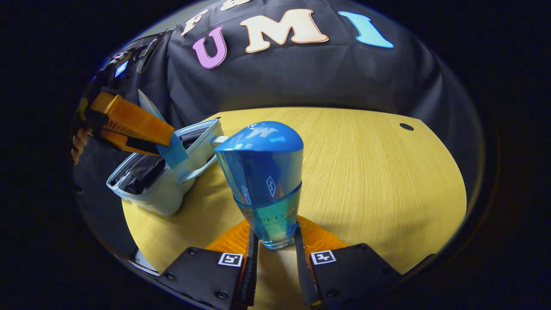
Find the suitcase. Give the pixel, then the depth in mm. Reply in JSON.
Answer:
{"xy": [172, 181], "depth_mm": 194}

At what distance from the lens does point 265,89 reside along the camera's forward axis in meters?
0.58

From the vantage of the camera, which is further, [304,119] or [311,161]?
[304,119]

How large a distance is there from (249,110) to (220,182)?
55.1 centimetres

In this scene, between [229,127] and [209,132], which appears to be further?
[229,127]

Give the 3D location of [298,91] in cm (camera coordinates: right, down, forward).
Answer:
(10.2, -33.6, 53.4)

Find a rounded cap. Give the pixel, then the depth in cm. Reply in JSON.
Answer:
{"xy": [264, 172], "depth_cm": 6.2}

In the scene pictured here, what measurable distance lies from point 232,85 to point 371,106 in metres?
0.69

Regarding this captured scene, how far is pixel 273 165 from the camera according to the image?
61mm

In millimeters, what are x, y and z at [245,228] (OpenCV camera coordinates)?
(-28, 73, 111)

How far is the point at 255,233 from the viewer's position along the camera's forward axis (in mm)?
98

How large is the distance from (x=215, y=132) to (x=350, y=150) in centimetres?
32.5

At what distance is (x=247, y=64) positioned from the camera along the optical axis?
50.7 cm

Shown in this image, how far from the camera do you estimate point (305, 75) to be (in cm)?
46.8

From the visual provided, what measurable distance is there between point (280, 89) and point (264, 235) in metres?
0.63

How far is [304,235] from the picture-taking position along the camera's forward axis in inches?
3.90

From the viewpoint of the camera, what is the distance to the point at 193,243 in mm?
139

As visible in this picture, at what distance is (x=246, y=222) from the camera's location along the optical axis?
12.3 cm
